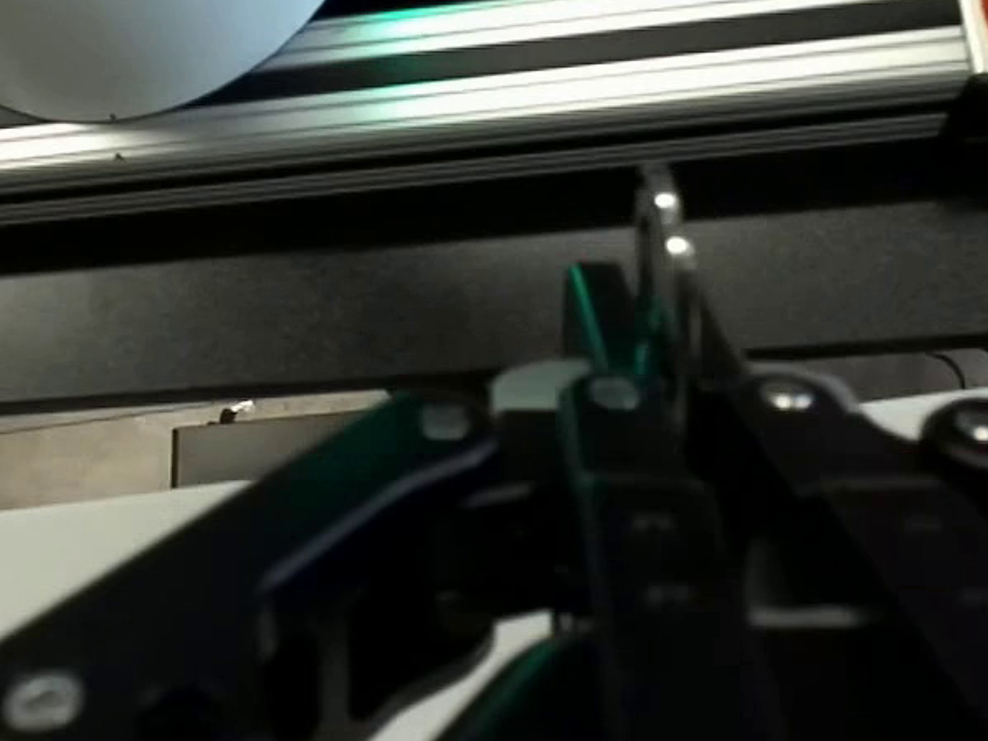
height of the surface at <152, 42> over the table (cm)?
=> 3
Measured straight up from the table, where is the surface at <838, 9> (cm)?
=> 0
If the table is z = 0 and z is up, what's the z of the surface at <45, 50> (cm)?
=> 3
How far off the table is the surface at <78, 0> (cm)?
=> 5
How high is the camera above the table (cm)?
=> 28
